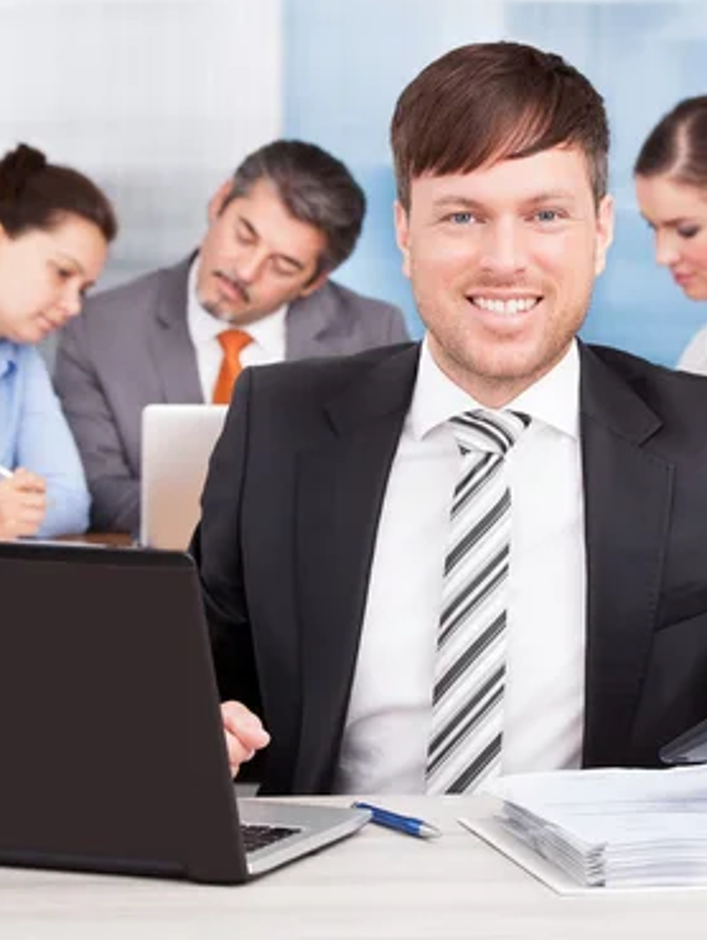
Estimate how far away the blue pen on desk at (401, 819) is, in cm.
343.6
